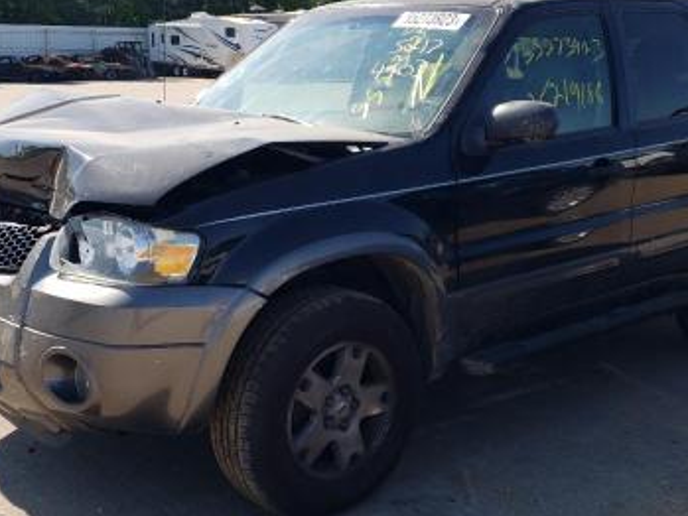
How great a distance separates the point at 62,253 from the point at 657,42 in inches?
124

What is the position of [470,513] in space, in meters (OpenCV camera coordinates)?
(0.47, 0.94, 3.69)

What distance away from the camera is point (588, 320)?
4.59 metres

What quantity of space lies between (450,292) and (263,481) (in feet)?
3.47

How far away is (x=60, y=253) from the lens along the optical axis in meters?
3.31

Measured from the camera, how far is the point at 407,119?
3961 millimetres

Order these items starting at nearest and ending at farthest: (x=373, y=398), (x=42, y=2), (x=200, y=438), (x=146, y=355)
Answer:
(x=146, y=355)
(x=373, y=398)
(x=200, y=438)
(x=42, y=2)

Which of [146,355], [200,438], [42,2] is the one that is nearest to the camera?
[146,355]

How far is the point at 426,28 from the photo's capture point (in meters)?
4.33

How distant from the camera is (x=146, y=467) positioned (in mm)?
4035

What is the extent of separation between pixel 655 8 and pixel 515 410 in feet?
6.98

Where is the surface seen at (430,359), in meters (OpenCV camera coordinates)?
(0.34, 0.40, 3.91)

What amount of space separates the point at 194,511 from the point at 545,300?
171 cm

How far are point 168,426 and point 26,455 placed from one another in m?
1.22

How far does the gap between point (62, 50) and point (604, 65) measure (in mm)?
52052

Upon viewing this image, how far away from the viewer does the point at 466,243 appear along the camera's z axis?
3.92 metres

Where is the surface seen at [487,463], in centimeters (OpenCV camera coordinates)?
(59, 85, 412)

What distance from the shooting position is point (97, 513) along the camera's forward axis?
12.0 feet

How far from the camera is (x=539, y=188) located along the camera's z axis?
13.7 feet

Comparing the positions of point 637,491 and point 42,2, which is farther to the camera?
point 42,2

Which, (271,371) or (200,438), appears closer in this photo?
(271,371)

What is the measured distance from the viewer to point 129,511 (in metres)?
3.68
